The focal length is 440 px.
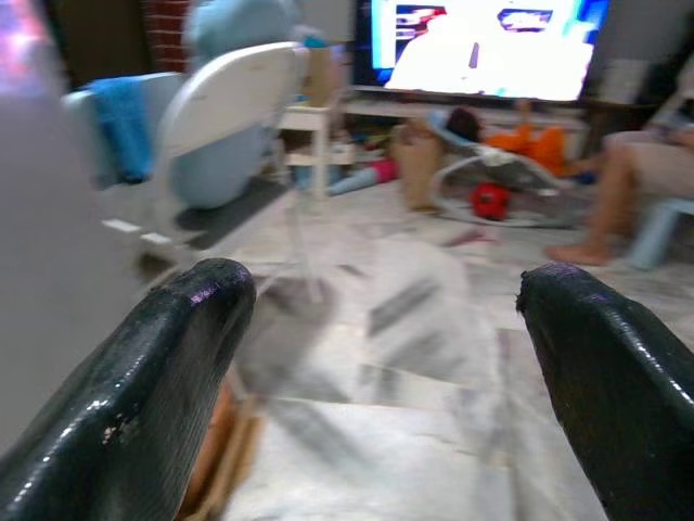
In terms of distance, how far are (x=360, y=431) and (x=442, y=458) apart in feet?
0.59

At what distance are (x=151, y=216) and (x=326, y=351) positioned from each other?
1.824ft

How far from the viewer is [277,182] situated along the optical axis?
110.7cm

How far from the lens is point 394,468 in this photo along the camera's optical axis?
884mm

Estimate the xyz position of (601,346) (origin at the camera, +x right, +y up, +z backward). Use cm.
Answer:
(4.2, -1.5, -7.3)

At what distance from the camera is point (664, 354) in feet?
0.21

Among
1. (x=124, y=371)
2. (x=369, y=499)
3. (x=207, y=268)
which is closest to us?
(x=124, y=371)

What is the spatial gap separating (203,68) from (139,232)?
0.33m

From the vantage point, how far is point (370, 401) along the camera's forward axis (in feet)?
3.32

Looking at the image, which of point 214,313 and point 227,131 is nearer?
point 214,313

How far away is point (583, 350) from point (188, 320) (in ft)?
0.22

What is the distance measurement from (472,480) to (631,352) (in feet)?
3.06

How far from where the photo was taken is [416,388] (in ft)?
3.44

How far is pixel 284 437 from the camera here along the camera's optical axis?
36.60 inches

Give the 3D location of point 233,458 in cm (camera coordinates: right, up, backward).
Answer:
(-21.8, -39.2, -84.4)

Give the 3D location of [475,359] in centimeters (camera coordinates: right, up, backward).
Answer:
(33.0, -26.9, -112.8)

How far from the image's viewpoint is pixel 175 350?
0.07 meters

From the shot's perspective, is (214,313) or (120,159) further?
(120,159)

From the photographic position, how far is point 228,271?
0.09 m

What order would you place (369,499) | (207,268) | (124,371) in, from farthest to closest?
(369,499)
(207,268)
(124,371)

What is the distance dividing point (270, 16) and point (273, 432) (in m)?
0.84

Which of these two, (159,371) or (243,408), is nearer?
(159,371)

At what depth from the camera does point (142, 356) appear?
0.06m
